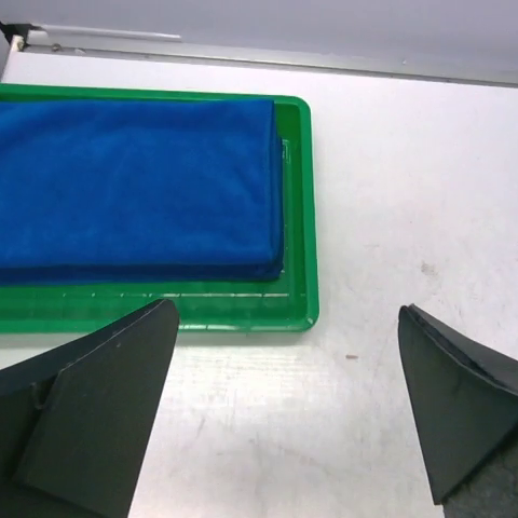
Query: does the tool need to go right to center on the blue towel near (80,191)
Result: no
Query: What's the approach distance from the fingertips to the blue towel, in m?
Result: Close to 0.219 m.
